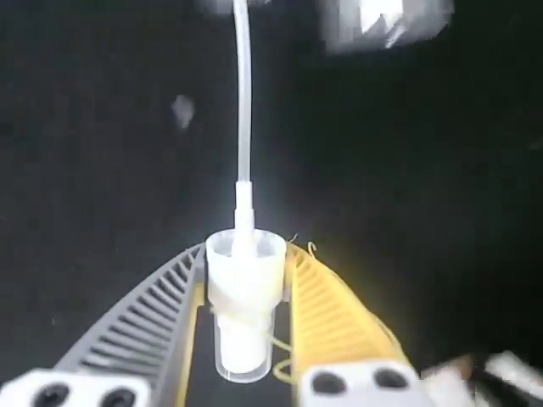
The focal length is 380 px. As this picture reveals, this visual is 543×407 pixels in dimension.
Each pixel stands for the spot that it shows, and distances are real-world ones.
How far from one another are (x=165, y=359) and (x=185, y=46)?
0.458 feet

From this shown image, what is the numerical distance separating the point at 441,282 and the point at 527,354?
5.5cm

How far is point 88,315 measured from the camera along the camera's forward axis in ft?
0.716

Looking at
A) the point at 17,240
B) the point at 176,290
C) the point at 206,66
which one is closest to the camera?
the point at 176,290

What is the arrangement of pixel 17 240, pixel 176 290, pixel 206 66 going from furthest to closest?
pixel 17 240, pixel 206 66, pixel 176 290

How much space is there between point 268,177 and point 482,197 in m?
0.097

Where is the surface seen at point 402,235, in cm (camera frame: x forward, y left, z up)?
(18.3, -6.7, -1.8)

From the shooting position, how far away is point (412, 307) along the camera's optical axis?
0.190 meters

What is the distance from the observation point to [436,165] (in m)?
0.173

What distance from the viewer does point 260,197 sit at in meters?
0.188

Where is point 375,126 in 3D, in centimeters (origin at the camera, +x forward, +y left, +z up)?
(17.3, -5.1, 3.2)

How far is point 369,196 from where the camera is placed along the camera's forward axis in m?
0.180

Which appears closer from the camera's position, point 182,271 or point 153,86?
point 182,271

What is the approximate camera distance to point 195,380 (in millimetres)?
218

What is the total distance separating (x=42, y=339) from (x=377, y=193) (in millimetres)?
207

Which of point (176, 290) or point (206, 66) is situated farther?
point (206, 66)

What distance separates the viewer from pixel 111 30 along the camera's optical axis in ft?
0.586

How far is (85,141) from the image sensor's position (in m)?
0.193

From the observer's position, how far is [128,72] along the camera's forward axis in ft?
0.596

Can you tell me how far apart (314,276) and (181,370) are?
0.150 feet

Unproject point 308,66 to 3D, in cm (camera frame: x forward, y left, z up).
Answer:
(17.1, -2.1, 5.8)

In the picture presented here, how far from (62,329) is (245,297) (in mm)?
160

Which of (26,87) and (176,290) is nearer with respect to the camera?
(176,290)
